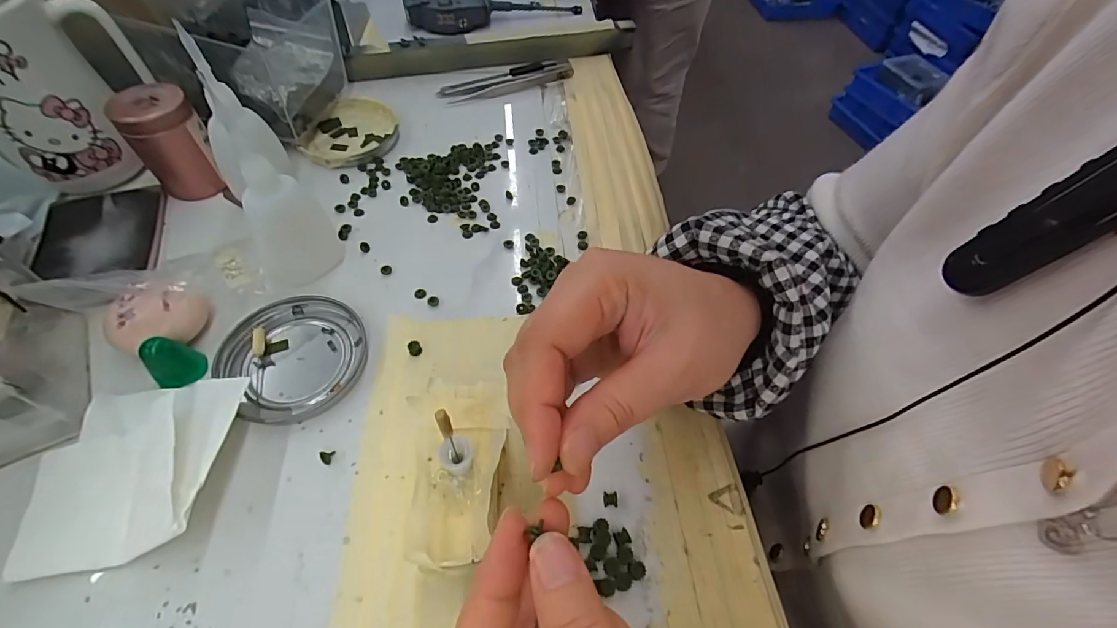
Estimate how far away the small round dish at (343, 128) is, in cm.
38.8
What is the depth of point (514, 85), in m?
0.441
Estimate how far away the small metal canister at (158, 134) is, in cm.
32.6
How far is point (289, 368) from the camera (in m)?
0.270
